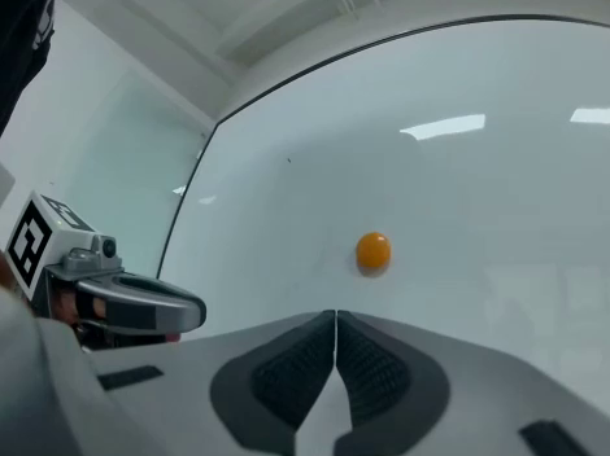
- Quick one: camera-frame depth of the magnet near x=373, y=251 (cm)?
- 15.7 centimetres
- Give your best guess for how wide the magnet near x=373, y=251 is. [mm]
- 28 millimetres
